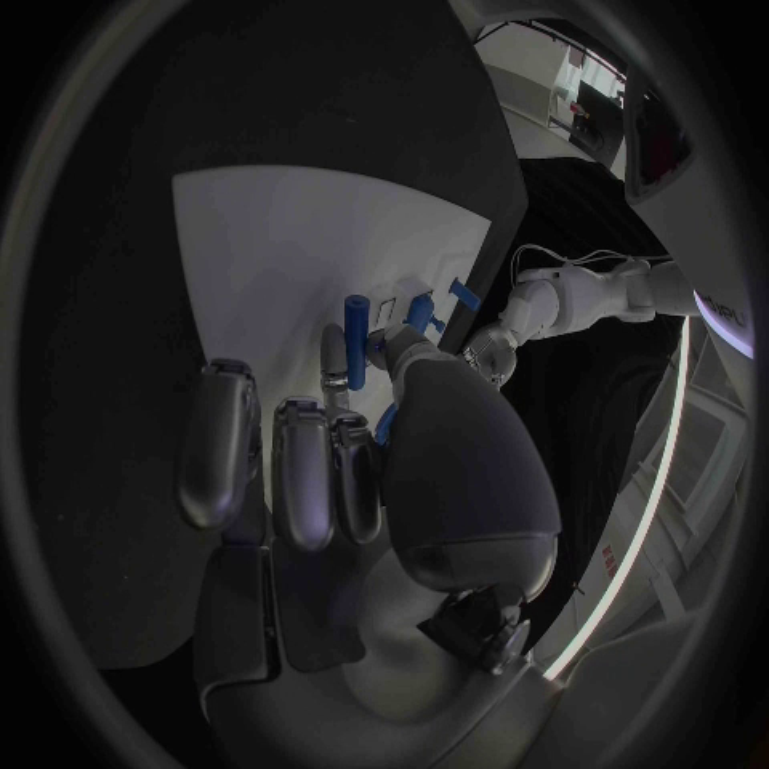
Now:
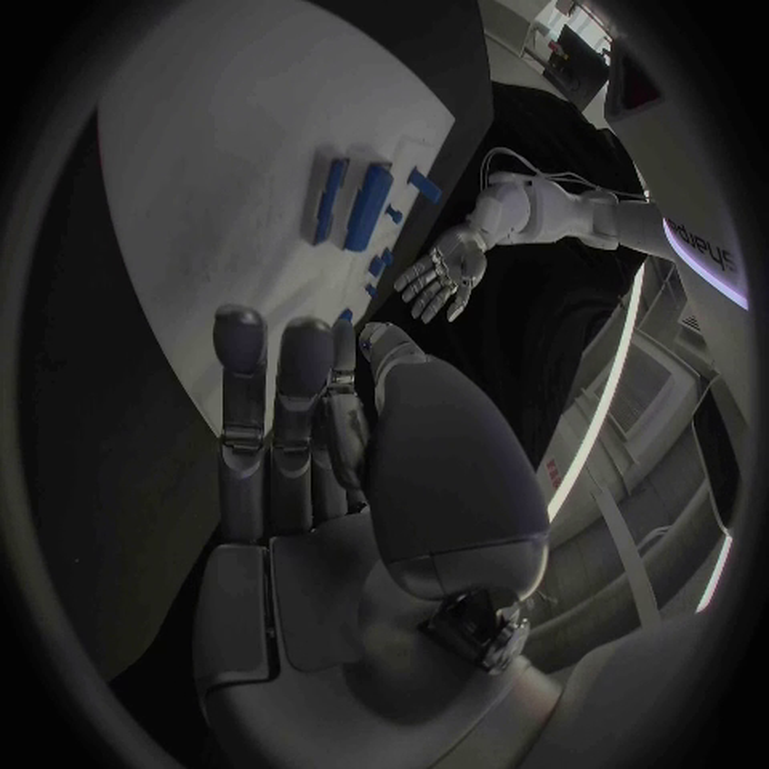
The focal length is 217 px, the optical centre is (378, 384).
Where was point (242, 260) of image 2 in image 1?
[308, 382]
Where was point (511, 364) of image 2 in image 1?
[561, 448]
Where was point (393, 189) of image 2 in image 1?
[435, 306]
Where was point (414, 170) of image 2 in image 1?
[454, 281]
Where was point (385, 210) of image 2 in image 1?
[429, 321]
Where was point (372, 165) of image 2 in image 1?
[415, 298]
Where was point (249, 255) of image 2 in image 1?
[313, 378]
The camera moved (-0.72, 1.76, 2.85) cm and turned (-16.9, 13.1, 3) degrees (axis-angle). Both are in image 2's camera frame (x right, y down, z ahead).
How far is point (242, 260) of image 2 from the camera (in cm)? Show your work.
Match in image 1: (308, 382)
Lens distortion: too large to triangulate
Depth by eye ~ 10.4 cm
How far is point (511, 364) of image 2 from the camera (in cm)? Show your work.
Match in image 1: (561, 448)
Lens distortion: too large to triangulate
Depth by eye ~ 94.6 cm
